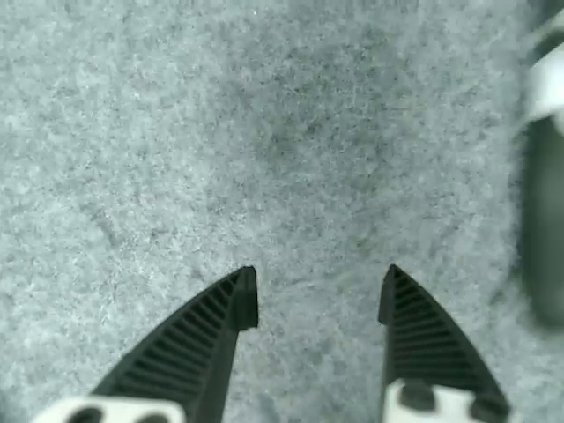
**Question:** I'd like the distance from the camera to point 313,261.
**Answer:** 173 mm

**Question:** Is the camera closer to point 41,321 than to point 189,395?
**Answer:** no

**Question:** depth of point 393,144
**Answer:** 165 mm

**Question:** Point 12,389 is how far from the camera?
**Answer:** 181 mm

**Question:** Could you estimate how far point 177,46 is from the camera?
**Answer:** 158 mm

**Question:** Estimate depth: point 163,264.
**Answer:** 172 mm

